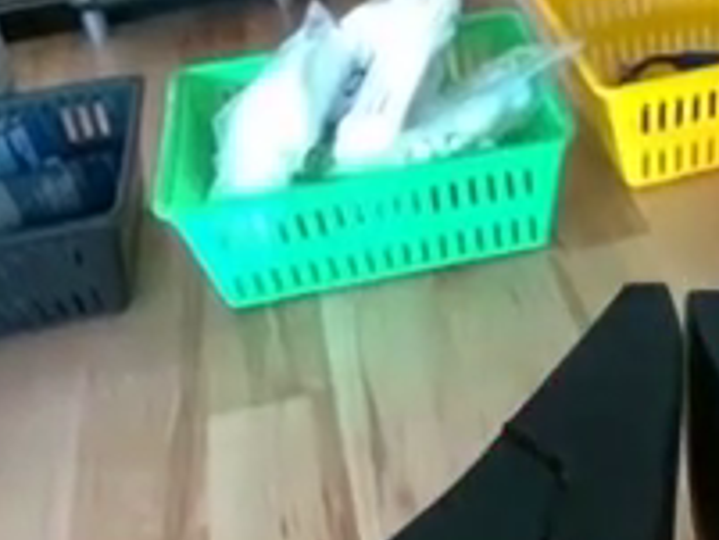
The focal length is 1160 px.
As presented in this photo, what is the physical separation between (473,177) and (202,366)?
12.1cm

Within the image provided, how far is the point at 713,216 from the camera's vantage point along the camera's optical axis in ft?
1.489

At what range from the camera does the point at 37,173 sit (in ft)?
1.688

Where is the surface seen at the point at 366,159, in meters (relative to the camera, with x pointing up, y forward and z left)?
(0.041, 0.433, -0.004)

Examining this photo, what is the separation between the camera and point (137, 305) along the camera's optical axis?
482mm

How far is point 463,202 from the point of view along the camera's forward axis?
43.7 cm

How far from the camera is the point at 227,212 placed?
0.428m

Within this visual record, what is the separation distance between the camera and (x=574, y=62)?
462 millimetres

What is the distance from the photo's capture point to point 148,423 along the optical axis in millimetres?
427

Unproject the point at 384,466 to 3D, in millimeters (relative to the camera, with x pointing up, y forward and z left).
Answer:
(-63, 388, -10)

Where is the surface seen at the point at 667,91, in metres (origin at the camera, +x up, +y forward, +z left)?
(0.070, 0.441, -0.121)

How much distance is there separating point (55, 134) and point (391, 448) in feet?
0.752

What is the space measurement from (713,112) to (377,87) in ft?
0.448

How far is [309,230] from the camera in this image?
0.437 m

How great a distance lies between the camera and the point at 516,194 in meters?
0.437

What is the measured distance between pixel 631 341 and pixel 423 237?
35.6cm
